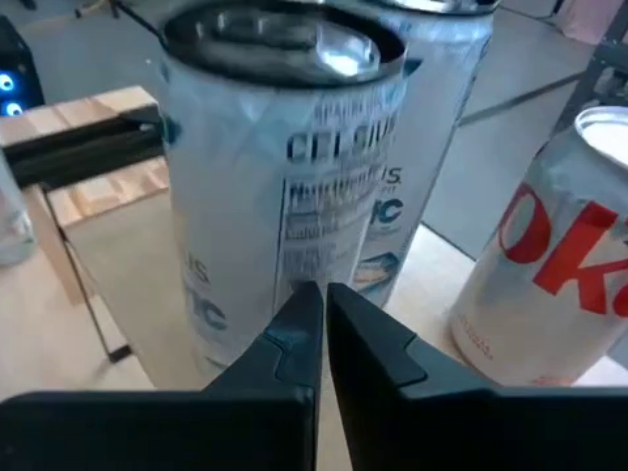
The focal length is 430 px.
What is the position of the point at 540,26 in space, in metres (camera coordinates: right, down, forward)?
(2.133, -1.967, 4.076)

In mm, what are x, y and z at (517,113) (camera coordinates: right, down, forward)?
(1258, -760, 2691)

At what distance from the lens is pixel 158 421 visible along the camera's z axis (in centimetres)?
3.4

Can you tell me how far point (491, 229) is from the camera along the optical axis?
1855 millimetres

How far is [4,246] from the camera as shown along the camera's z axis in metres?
0.387

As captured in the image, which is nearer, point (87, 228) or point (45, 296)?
point (87, 228)

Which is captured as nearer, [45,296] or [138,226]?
[138,226]

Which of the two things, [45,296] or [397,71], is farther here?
[45,296]

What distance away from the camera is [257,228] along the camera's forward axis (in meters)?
0.106

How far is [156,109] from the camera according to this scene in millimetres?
611

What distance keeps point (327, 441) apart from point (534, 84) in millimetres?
3472

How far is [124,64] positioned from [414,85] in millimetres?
2938

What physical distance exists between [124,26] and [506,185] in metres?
2.854

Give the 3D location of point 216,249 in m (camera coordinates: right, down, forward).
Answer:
(-0.027, 0.004, 0.116)

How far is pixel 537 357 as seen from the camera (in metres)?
0.185

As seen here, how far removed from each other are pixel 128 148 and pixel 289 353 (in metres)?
0.559

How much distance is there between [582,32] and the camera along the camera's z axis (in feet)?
12.103

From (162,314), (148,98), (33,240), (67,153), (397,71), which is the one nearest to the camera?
(397,71)

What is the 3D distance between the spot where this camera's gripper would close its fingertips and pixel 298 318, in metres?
0.028

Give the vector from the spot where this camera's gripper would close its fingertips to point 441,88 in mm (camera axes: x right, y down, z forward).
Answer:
(35, -64, 26)

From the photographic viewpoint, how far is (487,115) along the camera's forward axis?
2636mm

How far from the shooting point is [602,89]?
2511mm

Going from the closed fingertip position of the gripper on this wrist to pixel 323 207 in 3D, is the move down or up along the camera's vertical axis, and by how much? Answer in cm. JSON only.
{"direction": "up", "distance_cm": 2.4}

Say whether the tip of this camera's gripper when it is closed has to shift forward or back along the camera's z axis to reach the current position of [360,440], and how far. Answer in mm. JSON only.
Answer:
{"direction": "back", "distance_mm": 33}

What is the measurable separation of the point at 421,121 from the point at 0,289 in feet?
1.374

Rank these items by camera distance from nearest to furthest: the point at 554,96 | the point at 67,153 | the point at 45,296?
the point at 45,296 < the point at 67,153 < the point at 554,96

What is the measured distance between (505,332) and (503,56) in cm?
379.9
